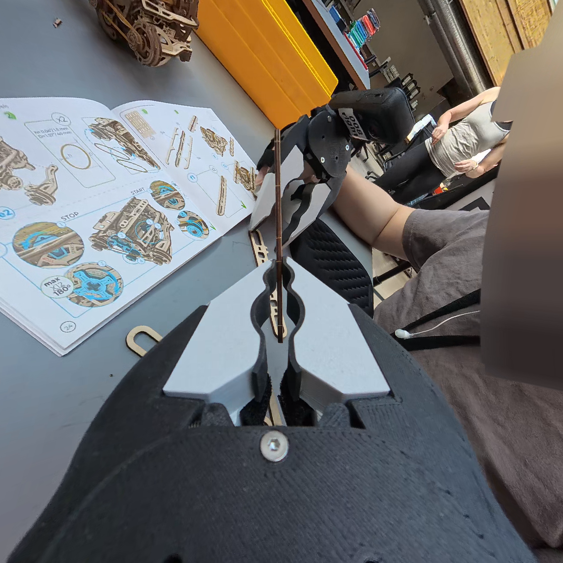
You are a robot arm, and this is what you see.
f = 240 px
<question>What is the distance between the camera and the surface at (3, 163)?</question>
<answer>It's roughly 5.4in from the lens.</answer>
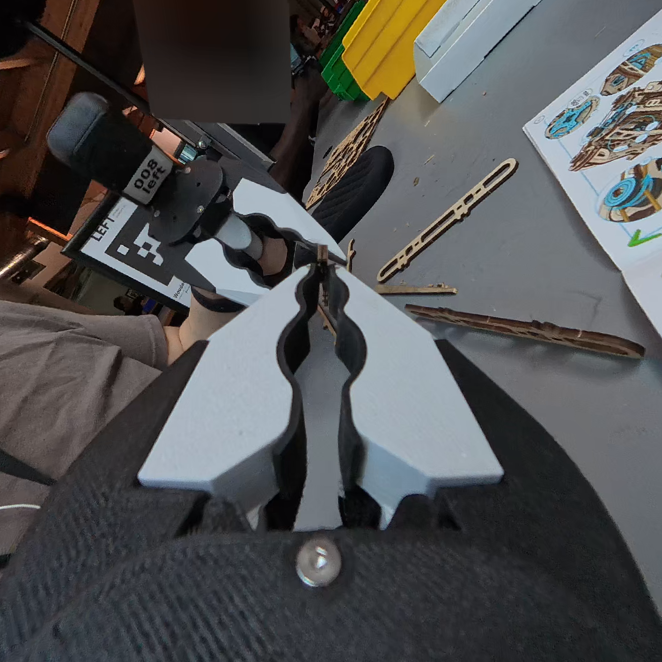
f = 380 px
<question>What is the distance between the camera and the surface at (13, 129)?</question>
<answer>It's roughly 178.8in from the lens.</answer>
